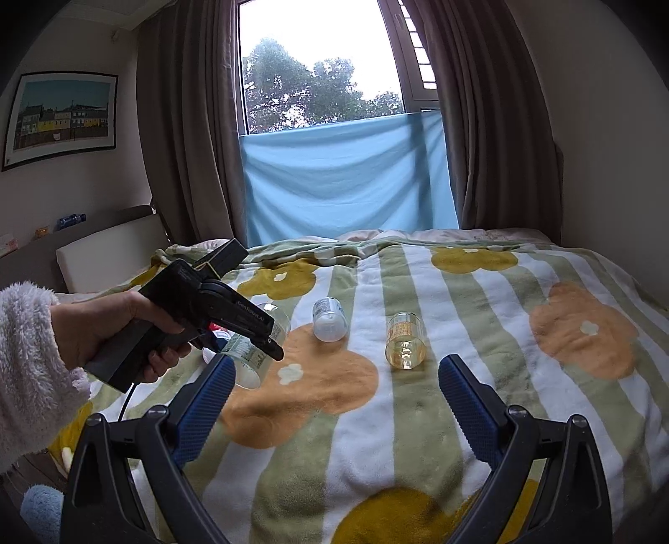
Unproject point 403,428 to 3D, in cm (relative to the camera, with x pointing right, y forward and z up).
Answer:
(8.0, 25.3, -16.3)

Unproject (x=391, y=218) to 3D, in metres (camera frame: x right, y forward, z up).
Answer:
(0.286, 1.230, 0.334)

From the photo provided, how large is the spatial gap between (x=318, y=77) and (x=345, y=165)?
54.1 cm

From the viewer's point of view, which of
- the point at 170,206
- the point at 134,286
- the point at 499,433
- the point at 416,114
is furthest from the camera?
the point at 170,206

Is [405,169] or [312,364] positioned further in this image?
[405,169]

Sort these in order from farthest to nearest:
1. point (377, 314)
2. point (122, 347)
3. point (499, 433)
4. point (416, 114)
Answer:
1. point (416, 114)
2. point (377, 314)
3. point (122, 347)
4. point (499, 433)

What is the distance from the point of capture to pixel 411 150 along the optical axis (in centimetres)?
108.6

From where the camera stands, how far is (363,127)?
107.4 cm

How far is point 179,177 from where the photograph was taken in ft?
3.595

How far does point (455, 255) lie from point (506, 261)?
0.470 ft

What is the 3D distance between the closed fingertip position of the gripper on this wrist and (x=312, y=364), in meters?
0.296

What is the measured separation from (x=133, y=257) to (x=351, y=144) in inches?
46.68

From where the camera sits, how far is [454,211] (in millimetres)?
1146

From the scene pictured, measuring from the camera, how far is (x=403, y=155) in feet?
3.617

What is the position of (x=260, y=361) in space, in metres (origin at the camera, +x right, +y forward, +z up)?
(-0.088, 0.290, -0.091)

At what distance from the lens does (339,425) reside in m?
0.279

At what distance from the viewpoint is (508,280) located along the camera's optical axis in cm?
47.1

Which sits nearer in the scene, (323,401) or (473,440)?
(473,440)

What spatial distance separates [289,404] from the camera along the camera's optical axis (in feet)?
1.071

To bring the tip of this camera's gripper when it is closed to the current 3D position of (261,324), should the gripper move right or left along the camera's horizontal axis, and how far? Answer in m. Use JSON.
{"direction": "left", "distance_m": 0.076}

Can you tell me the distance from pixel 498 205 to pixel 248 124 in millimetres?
1340

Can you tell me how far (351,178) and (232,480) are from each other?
1238 mm

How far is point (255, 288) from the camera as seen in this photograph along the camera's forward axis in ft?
2.362

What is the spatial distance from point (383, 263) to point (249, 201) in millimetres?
912

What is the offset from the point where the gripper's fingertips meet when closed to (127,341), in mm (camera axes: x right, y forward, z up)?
(-172, 29, -10)

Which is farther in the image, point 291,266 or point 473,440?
point 291,266

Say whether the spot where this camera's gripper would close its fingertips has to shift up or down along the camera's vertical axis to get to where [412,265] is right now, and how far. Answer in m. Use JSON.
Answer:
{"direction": "up", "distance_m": 0.088}
